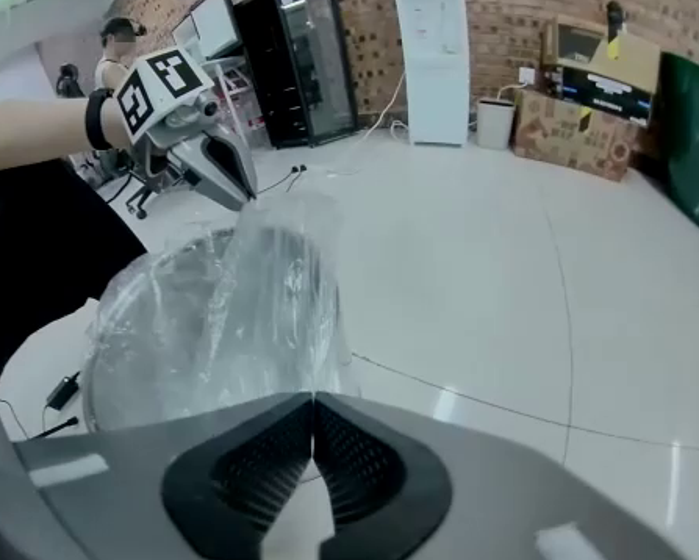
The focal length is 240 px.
Estimate, in the real 3D scene, the distance from point [505, 191] to point [391, 218]. I need it in centimeters. Tell me briefly. Somewhere around 47.1 centimetres.
What is the depth value of point [408, 321]? I need it in centimeters. Tell me briefly. It's roughly 48.7 centimetres from the lens.
If I drew a straight line from point [408, 321] to point [365, 308], how long would it be? I need it in centimeters. Tell me briefly. I'd say 9.8 centimetres.
distance point [523, 291] and point [422, 371]
I need it in centimeters. Tell me briefly. Best guess: 31.2 centimetres.
